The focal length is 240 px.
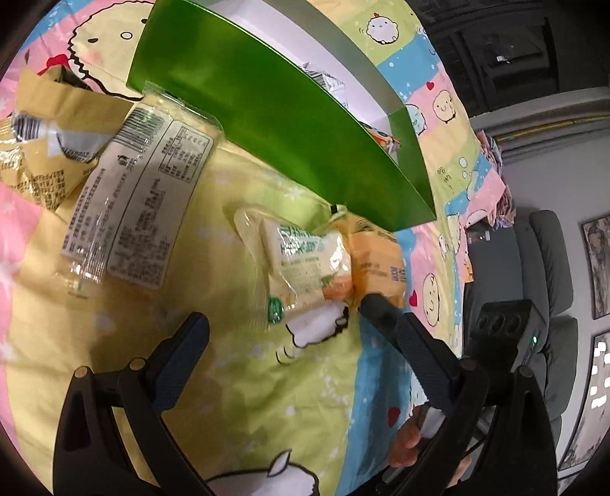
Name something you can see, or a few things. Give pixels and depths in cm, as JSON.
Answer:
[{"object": "bedspread", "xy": [229, 382], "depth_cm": 10.5}, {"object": "pale green snack packet", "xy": [301, 267], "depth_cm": 13.5}]

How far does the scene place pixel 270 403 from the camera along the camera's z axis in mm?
115

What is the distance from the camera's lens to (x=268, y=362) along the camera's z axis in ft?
0.41

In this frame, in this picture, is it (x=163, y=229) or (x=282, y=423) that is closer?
(x=163, y=229)

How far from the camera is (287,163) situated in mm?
159

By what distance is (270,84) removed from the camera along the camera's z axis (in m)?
0.10

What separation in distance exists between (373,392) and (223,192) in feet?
0.70

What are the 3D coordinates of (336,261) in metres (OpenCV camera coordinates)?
(0.020, 0.008, 0.150)

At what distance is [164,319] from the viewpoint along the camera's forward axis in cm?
9.3

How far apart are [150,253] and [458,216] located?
0.88 meters

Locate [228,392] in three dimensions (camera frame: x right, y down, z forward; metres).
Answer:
(-0.041, 0.076, 0.103)

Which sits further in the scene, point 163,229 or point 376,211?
point 376,211

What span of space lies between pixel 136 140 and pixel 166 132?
17mm

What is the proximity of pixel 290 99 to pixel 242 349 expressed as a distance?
0.463ft

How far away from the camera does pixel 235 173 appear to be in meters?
0.14

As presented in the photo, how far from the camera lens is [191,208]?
0.379ft

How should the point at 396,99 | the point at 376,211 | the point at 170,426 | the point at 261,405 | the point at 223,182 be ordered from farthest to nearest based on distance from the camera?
the point at 396,99, the point at 376,211, the point at 223,182, the point at 261,405, the point at 170,426

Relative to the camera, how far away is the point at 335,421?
0.481 feet
